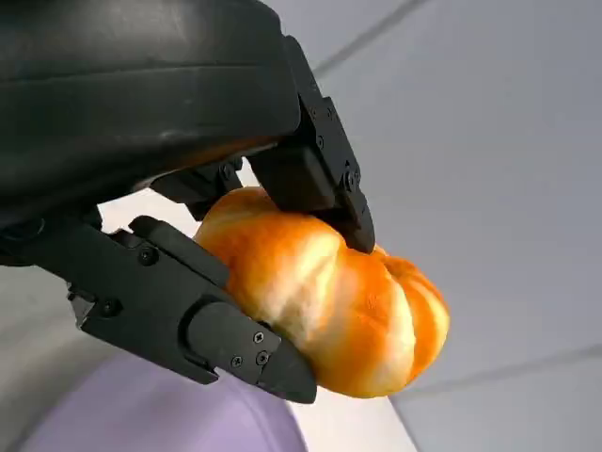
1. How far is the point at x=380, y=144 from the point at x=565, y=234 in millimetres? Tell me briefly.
About 205 millimetres, straight-line.
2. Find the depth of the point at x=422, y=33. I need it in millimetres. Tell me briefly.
About 352 millimetres from the camera.
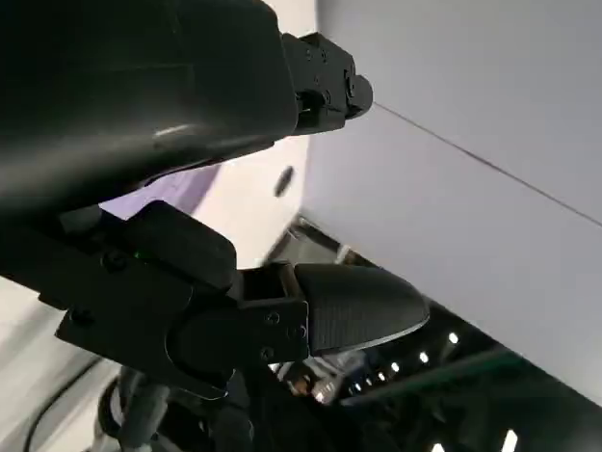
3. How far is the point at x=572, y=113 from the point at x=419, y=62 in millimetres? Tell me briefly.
About 171 millimetres, straight-line.
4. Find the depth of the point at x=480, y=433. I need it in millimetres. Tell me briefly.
About 3363 millimetres from the camera.
